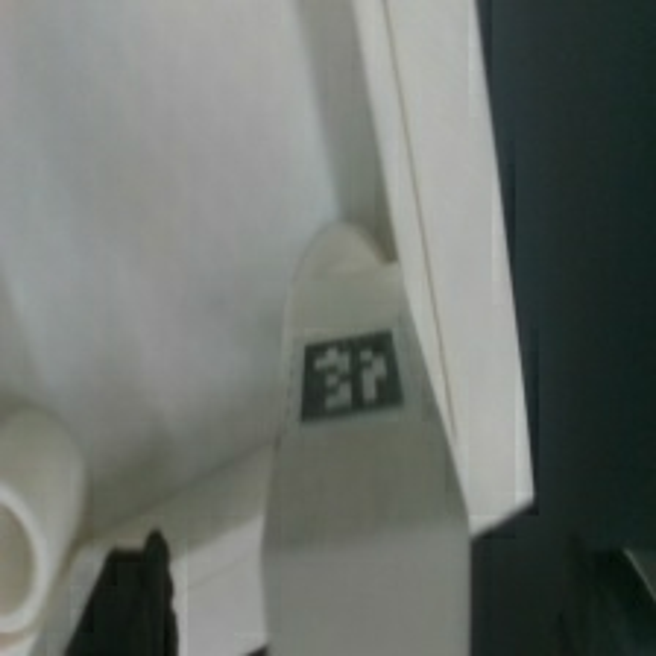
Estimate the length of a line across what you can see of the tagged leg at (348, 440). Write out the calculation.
Real size ~ 2.9 cm
Opposite edges: (279, 440), (446, 440)
Size in pixels = 446 - 279 = 167 px
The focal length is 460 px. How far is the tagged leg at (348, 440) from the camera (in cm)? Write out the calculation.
Distance = focal length * real size / size in pixels = 460 * 2.9 / 167 = 8.0 cm
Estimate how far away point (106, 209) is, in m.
0.147
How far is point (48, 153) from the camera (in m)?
0.143
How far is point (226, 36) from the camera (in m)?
0.138
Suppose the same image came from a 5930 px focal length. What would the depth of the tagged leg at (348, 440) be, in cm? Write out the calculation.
Distance = focal length * real size / size in pixels = 5930 * 2.9 / 167 = 103.0 cm
